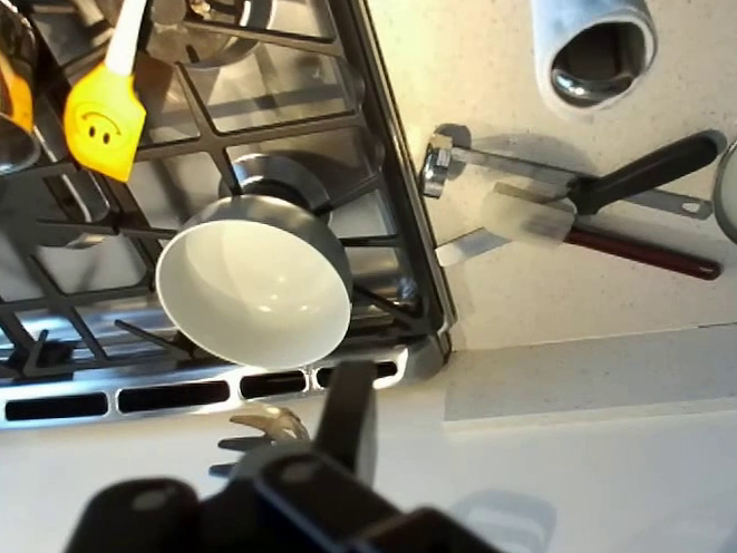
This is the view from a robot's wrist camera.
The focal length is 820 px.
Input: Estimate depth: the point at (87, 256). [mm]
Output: 891 mm, roughly.
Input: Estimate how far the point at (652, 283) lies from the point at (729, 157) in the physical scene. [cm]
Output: The distance is about 16.3 cm.
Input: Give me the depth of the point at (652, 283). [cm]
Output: 81.6 cm.
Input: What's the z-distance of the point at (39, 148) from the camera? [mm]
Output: About 709 mm.
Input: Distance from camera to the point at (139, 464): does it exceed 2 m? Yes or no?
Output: no
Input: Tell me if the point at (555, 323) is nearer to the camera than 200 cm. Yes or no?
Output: yes
